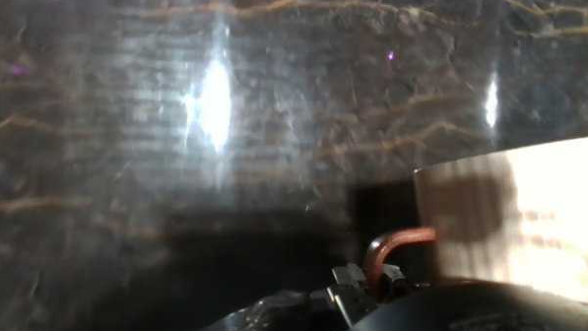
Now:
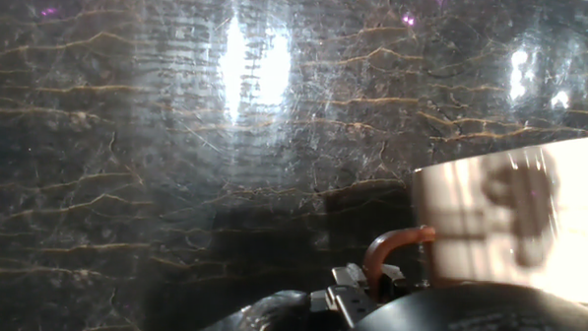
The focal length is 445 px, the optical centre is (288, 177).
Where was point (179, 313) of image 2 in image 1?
out of view
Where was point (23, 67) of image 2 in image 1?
out of view
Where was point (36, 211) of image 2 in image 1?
out of view
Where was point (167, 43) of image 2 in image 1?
[121, 130]
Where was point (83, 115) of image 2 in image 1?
out of view
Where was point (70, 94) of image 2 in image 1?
out of view
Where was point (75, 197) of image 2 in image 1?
out of view
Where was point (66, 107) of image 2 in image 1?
out of view
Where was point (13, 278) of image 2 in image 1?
out of view
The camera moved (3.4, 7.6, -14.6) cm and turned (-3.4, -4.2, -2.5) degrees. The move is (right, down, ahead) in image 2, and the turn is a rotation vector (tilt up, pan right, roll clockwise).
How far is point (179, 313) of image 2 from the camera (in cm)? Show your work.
Match in image 1: out of view, so can't triangulate
Depth by eye: about 43.6 cm
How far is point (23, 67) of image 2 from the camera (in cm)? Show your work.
Match in image 1: out of view, so can't triangulate
Depth by eye: about 39.9 cm
